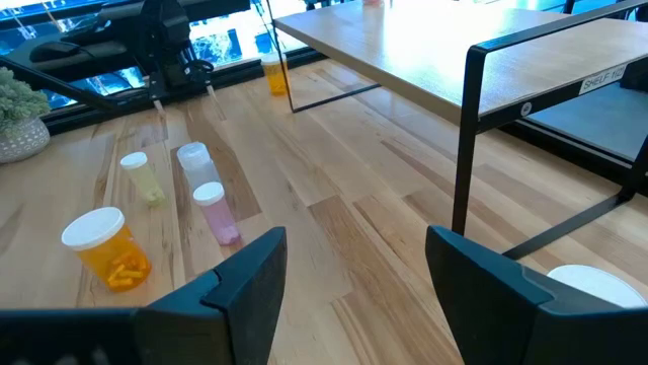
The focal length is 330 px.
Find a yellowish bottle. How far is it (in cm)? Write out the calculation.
Location: (134, 163)
Opposite edges: (130, 154), (156, 205)
Span in pixels = sqrt((156 - 130)**2 + (205 - 154)**2) = 57 px
Real span ~ 6.6 cm
Distance = focal length * real span / span in pixels = 330 * 6.6 / 57 = 38.2 cm
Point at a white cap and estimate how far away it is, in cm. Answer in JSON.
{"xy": [97, 224], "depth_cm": 26.9}
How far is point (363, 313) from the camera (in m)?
0.247
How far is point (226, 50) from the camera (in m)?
0.780
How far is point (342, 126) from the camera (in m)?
0.495
